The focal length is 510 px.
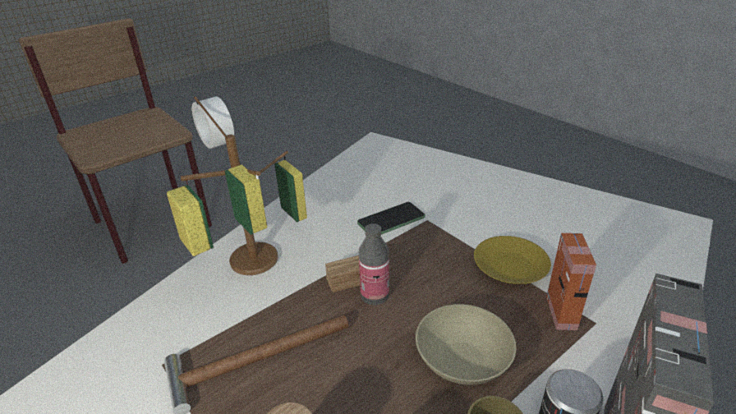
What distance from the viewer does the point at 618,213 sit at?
1235 mm

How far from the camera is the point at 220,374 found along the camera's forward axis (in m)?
0.86

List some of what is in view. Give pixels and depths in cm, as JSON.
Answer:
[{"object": "bowl", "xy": [465, 343], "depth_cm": 90.8}, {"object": "sponge", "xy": [190, 219], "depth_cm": 90.5}, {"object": "hammer", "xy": [238, 361], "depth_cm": 86.8}]

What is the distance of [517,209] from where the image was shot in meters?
1.26

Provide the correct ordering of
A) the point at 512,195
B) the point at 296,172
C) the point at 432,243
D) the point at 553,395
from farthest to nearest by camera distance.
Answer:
1. the point at 512,195
2. the point at 432,243
3. the point at 296,172
4. the point at 553,395

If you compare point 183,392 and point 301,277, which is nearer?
point 183,392

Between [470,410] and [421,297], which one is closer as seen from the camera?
[470,410]

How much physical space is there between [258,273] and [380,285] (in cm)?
27.9

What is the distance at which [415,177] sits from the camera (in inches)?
55.24

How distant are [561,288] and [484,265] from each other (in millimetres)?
191

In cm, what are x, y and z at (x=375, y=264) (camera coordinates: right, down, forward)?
(1.4, 10.6, 94.1)

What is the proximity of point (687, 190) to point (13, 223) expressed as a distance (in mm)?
3230

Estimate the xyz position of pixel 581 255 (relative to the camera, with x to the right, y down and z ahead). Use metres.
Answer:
(0.364, 0.082, 0.863)

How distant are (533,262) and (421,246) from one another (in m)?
0.24

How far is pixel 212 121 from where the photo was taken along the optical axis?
1041 mm

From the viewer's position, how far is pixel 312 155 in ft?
9.40

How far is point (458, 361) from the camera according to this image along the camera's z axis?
2.874 feet

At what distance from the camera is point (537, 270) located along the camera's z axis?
105.6 centimetres
